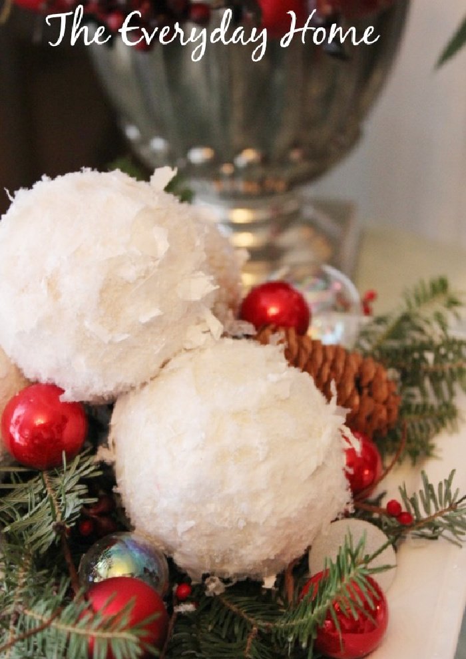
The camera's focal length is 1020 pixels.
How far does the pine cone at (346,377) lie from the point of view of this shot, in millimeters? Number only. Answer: 523
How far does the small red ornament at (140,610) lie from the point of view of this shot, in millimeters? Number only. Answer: 410
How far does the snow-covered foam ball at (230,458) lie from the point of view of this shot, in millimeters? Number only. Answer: 436
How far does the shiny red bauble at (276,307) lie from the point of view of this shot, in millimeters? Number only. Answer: 562
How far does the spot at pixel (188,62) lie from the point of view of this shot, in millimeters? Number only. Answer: 684
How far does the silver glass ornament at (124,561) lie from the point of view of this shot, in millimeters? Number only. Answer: 438
